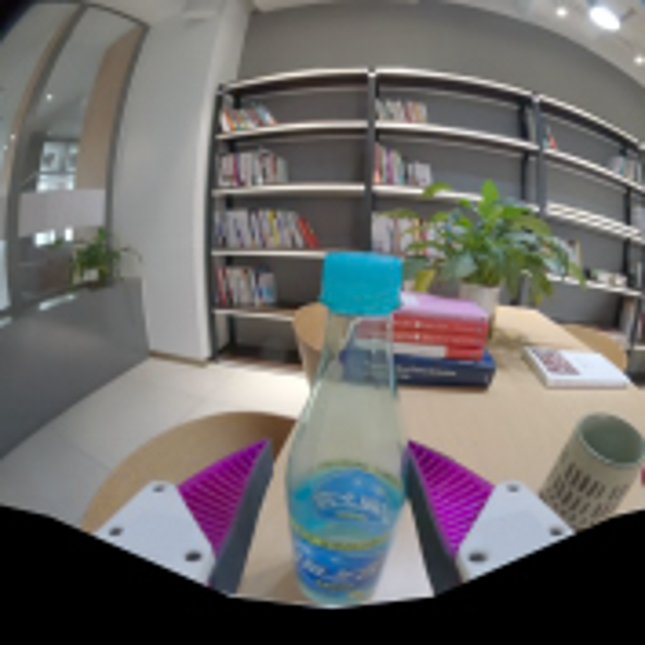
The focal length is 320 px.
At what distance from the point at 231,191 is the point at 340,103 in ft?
3.200

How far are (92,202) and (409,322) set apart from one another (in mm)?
2630

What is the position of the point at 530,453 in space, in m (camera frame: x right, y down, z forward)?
(0.252, 0.162, 0.302)

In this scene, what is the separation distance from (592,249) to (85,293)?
3.575m

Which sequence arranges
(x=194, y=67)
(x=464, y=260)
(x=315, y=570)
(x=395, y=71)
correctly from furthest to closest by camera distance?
1. (x=194, y=67)
2. (x=395, y=71)
3. (x=464, y=260)
4. (x=315, y=570)

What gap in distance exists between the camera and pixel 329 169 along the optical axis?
6.524ft

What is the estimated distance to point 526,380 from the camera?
489 mm

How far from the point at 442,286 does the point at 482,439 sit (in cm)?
171.6

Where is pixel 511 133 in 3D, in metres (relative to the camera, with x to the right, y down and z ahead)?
(1.304, -1.319, 1.613)

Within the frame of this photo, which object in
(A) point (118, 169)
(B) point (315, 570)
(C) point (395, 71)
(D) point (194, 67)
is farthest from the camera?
(A) point (118, 169)

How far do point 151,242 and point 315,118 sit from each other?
1486mm

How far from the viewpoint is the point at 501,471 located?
28.3cm

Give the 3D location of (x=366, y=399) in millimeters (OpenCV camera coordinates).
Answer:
(17, 30, 122)

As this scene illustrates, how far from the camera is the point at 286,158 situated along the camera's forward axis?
6.666ft

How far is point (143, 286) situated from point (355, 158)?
1831mm

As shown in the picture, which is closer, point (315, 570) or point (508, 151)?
point (315, 570)

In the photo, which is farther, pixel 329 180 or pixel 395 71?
pixel 329 180

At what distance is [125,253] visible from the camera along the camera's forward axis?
2.171 meters

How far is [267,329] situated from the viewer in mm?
2522

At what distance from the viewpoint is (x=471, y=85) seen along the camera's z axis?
1.425 meters

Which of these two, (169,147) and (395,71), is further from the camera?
(169,147)

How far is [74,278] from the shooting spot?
6.114 feet

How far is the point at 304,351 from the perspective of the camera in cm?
77.1
